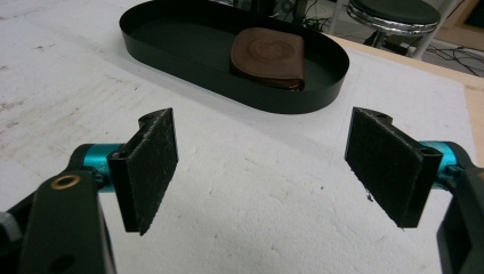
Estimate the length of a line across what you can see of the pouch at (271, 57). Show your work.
Physical size ≈ 8.4 cm
Opposite edges: (231, 49), (304, 64)
Apparent size = √((304 − 231)² + (64 − 49)²) = 75 px
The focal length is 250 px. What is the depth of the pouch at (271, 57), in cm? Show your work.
Distance = focal length × physical size / apparent size = 250 × 8.4 / 75 = 28.0 cm
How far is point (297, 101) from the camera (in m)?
0.24
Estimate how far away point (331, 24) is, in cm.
164.7
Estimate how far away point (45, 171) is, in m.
0.19
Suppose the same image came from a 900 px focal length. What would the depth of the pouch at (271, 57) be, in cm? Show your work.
Distance = focal length × physical size / apparent size = 900 × 8.4 / 75 = 100.8 cm
